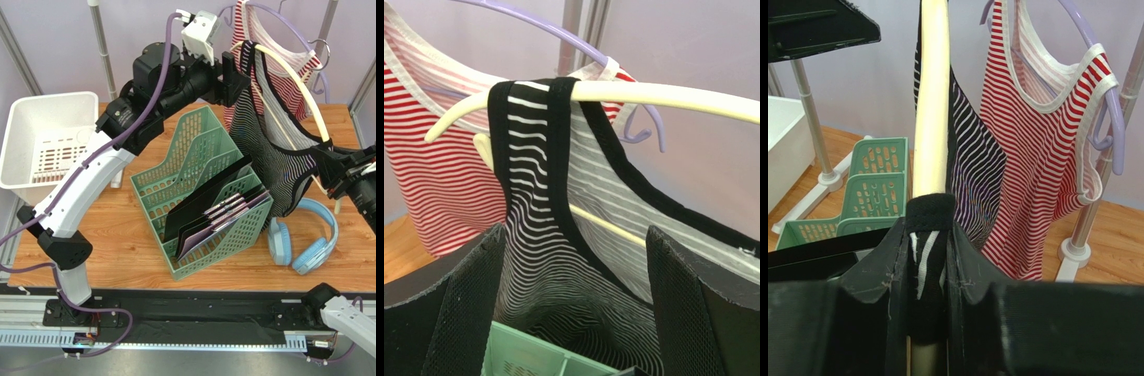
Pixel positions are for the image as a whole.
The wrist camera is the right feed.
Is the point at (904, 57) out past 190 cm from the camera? no
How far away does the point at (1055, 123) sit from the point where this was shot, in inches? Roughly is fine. 17 in
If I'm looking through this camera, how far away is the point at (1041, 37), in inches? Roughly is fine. 25 in
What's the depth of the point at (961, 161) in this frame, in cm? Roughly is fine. 18 cm
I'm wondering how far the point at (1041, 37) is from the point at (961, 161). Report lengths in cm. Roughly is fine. 56 cm
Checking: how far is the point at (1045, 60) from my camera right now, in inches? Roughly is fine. 18 in
